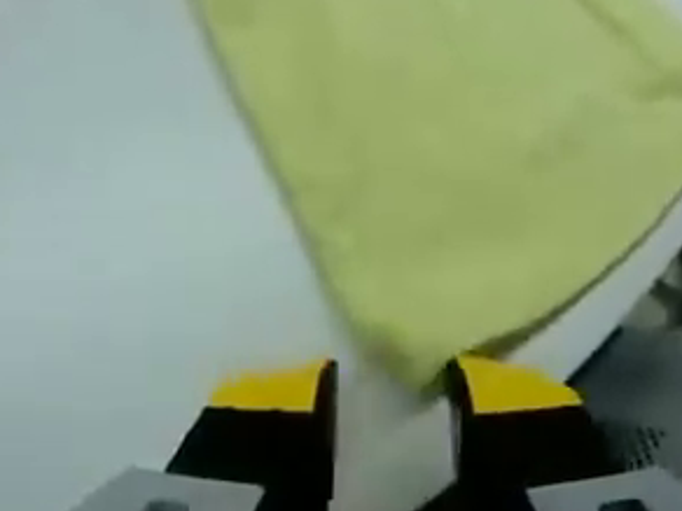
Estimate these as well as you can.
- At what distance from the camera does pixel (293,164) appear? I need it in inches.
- 6.3 inches.
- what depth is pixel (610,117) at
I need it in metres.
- Pixel (610,117) sits about 0.225 metres away.
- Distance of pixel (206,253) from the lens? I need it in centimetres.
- 14.4 centimetres from the camera.
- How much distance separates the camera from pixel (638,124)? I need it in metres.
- I'd estimate 0.231 metres.
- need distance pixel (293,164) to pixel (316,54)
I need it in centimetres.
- Looks like 5.0 centimetres.
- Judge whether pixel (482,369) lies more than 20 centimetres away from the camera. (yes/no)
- No.
